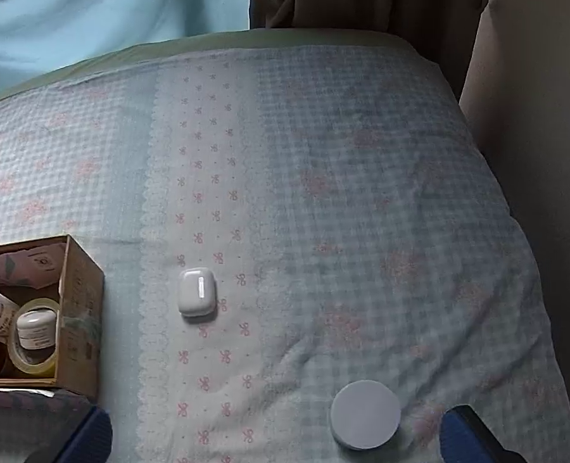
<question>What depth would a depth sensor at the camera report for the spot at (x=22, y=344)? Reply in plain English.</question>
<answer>From the lens, the spot at (x=22, y=344) is about 36.7 cm away.</answer>
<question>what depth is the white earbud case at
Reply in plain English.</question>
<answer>The distance between the lens and the white earbud case is 43.3 cm.</answer>
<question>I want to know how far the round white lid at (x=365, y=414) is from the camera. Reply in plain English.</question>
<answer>In camera coordinates, the round white lid at (x=365, y=414) has a depth of 33.5 cm.</answer>
